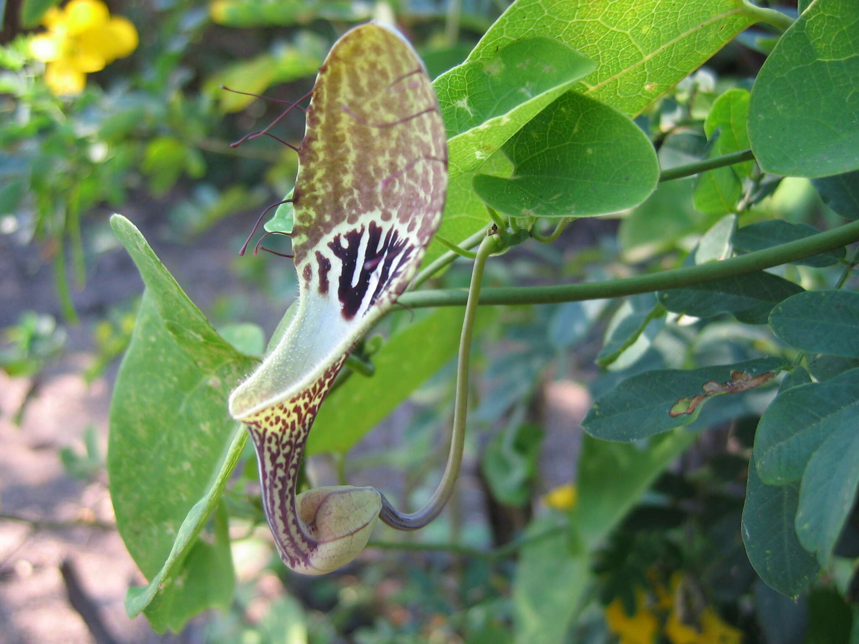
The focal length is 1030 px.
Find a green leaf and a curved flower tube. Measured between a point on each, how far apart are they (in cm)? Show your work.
Green leaf: at (173, 445), depth ≈ 15.6 cm
Curved flower tube: at (345, 272), depth ≈ 12.9 cm
Gap in the image plane ≈ 3.8 cm
Depth gap = 15.6 - 12.9 = 2.7 cm
Total distance = √(gap in the image plane² + depth gap²) = √(3.8² + 2.7²) = 4.7 cm
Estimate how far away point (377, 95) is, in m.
0.118
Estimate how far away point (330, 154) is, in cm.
12.5
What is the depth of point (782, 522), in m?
0.132
